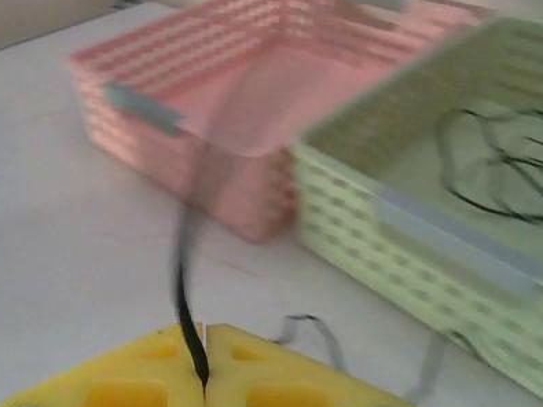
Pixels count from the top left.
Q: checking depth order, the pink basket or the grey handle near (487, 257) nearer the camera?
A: grey handle
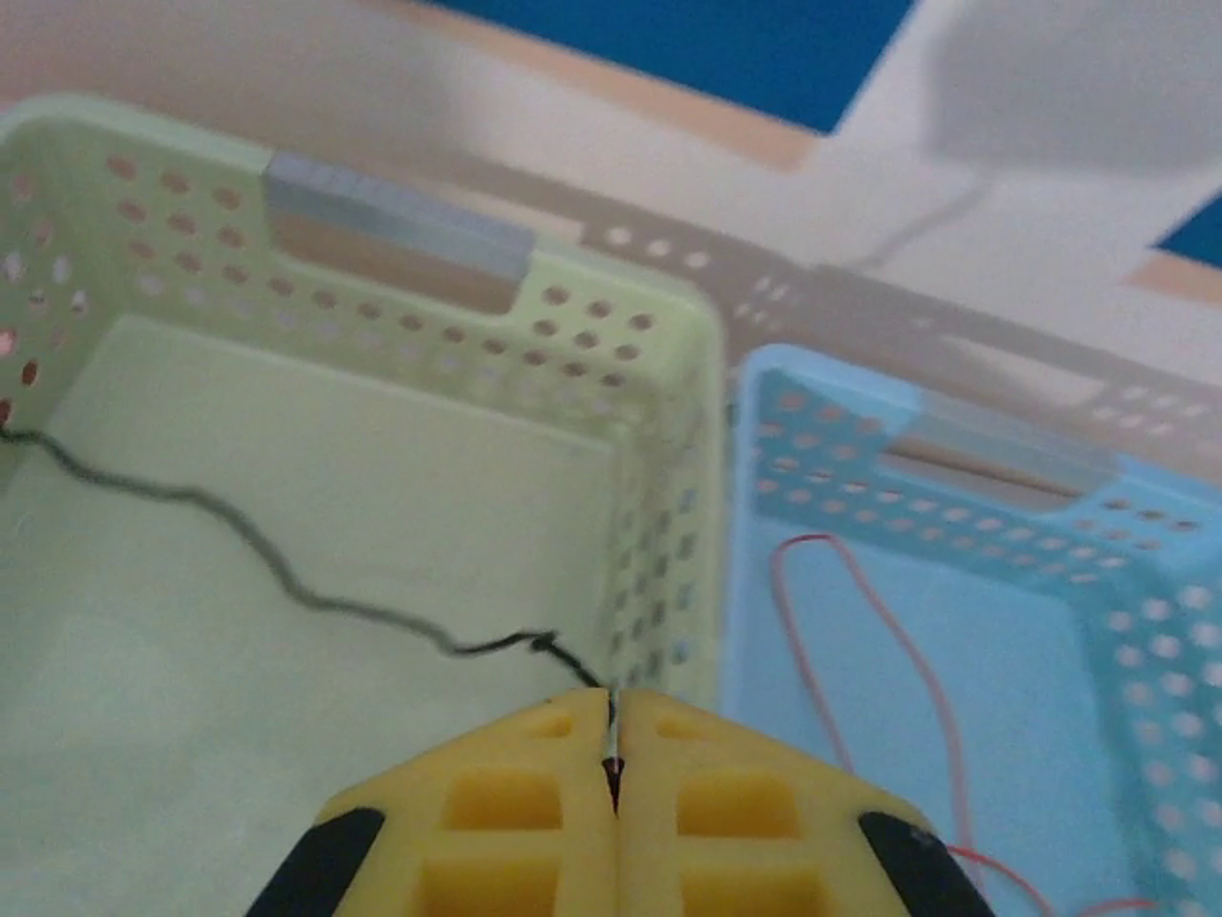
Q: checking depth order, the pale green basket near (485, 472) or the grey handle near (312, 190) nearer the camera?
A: grey handle
